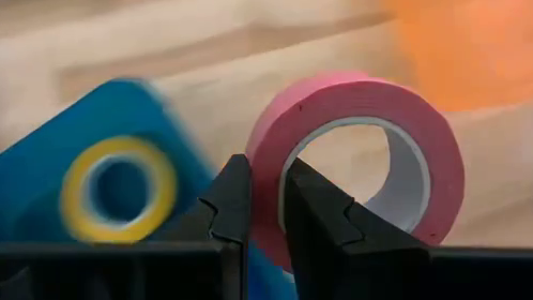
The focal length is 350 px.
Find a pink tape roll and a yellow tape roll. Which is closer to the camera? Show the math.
Pink tape roll: at (334, 100), depth: about 8.9 cm
Yellow tape roll: at (92, 228), depth: about 19.1 cm
Depths: 8.9 < 19.1
Closer to the camera: pink tape roll
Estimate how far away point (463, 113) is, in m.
0.252
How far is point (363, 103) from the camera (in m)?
0.089
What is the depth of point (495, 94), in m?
0.258
